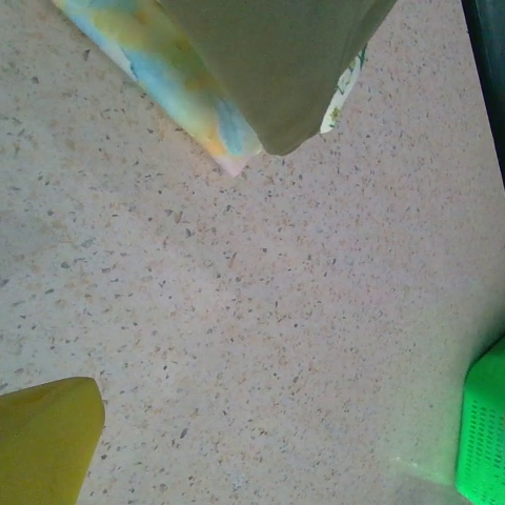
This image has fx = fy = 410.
1. Gripper's trailing side when heading for the floral skirt located at 172,74, camera view: right or left?
Right
2. Splitting the picture with one vertical line so the olive skirt located at 276,62 and the floral skirt located at 172,74 land on different sides, which side gets the olive skirt located at 276,62: right or left?
Right
